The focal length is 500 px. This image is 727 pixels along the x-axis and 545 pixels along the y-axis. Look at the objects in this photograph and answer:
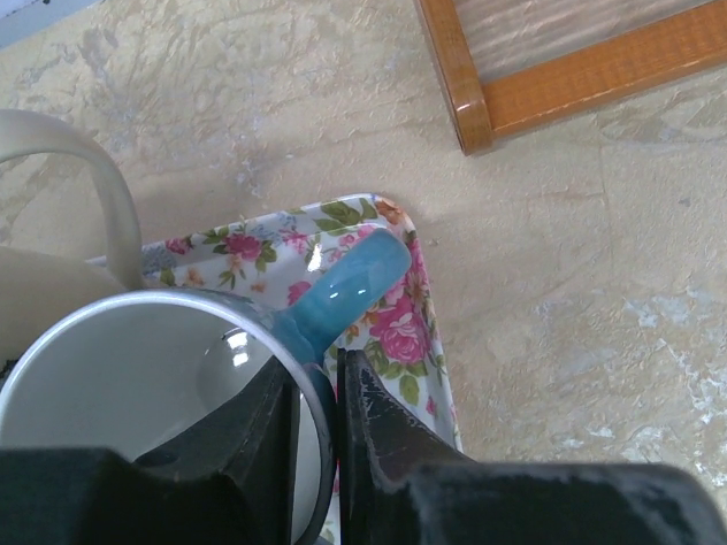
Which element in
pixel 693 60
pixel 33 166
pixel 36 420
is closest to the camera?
pixel 36 420

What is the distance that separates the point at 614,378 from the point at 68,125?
0.203m

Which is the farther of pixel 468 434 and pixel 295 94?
pixel 295 94

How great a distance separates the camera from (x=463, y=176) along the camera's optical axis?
20.9 cm

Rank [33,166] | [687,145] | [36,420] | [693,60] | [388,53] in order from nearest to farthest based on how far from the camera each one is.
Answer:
[36,420] → [693,60] → [687,145] → [388,53] → [33,166]

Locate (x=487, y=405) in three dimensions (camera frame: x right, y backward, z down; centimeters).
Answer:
(5.0, -20.2, 5.4)

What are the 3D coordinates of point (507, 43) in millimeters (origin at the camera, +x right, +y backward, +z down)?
(59, -205, -94)

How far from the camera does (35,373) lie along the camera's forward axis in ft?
0.384

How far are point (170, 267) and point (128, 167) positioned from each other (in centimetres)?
6.0

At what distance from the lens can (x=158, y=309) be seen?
0.131 meters

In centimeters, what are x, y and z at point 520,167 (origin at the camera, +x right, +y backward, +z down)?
(6.4, -20.4, -4.3)

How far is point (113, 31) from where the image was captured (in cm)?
25.4

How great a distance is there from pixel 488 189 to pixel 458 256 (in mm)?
30

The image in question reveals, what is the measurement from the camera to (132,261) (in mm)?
177

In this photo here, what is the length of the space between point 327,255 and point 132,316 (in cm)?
10.2

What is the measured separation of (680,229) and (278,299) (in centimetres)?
16.3

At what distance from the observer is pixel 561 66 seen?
17.8 cm

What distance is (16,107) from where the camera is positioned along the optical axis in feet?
0.875

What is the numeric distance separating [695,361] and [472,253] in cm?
9.1

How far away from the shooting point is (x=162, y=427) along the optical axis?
157mm

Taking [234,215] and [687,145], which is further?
[234,215]

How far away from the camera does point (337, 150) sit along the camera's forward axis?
222 mm

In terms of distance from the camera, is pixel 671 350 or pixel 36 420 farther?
pixel 671 350
